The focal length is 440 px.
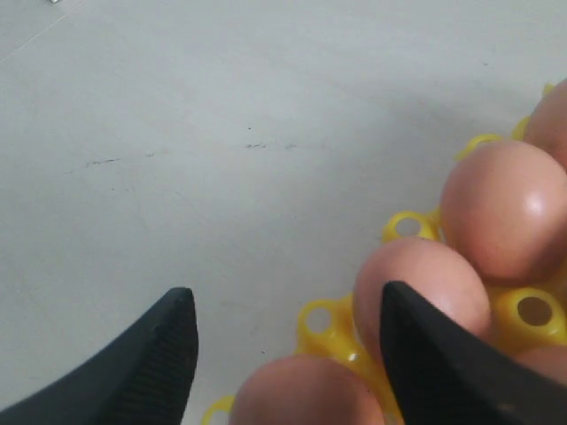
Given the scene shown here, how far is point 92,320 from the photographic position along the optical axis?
24.3 centimetres

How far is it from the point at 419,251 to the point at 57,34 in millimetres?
488

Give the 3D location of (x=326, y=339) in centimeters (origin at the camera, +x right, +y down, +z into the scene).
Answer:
(1.5, 4.9, 15.0)

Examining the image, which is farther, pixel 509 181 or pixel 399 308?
pixel 509 181

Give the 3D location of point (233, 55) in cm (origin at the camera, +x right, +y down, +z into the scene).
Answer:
(-4.0, -11.5, 36.0)

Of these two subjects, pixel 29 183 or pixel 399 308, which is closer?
pixel 399 308

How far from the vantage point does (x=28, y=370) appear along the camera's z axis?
0.776 ft

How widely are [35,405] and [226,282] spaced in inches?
6.58

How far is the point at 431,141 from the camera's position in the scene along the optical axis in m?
0.25

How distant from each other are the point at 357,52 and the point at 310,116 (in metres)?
0.07

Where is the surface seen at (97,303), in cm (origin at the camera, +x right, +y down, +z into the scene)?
(-10.4, 6.1, 24.9)

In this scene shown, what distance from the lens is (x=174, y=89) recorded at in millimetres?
354

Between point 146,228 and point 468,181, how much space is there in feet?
0.64

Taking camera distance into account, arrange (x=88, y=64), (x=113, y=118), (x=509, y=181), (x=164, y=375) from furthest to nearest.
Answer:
(x=88, y=64) > (x=113, y=118) > (x=509, y=181) > (x=164, y=375)

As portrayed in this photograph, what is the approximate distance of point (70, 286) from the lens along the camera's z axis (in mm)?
263

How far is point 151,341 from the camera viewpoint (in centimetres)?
8.8

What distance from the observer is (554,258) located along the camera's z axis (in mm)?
139

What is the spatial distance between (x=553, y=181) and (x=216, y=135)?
21.7cm

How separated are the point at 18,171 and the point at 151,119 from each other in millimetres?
115

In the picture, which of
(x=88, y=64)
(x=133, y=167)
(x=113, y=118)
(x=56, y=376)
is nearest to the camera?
(x=56, y=376)

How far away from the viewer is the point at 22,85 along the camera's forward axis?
432mm

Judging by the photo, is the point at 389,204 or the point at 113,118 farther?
the point at 113,118

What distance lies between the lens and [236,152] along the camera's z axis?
29.0 cm
